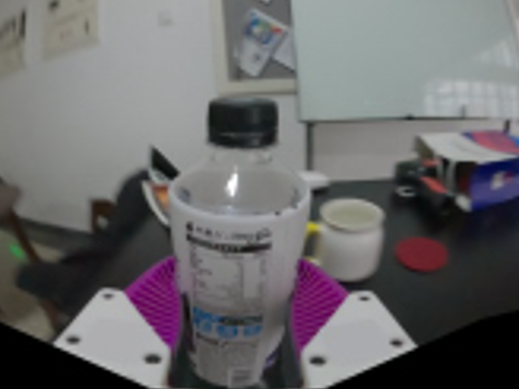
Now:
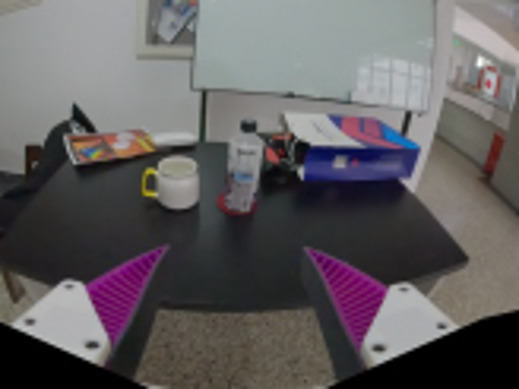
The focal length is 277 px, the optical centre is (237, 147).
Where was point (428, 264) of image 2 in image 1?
out of view
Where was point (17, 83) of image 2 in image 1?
[78, 131]
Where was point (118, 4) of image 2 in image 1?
[190, 38]
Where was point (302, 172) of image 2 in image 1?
[464, 200]
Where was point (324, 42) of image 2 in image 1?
[431, 54]
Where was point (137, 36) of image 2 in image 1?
[217, 72]
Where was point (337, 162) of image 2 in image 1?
[495, 181]
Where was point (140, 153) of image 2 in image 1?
hidden
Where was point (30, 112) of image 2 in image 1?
[95, 163]
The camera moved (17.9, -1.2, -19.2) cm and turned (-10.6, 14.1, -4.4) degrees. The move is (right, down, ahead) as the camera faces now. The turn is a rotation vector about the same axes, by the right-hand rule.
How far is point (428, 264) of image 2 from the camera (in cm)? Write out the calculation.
In image 1: out of view, so can't triangulate
Depth by eye ~ 42.4 cm
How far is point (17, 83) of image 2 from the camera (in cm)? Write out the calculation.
In image 1: (78, 131)
Lens distortion: too large to triangulate
Depth by eye ~ 141.8 cm
